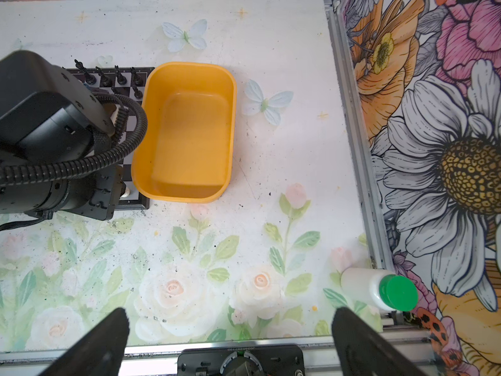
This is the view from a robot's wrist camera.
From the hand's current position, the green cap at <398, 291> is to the right.
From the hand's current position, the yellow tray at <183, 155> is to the left.
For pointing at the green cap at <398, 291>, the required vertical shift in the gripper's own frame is down.
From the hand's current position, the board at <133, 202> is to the left.
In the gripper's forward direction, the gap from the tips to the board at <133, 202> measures 27.6cm.
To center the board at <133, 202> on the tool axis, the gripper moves 17.1cm left and 9.0cm down.
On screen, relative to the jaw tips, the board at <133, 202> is higher.
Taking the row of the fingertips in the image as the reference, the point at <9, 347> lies below it.
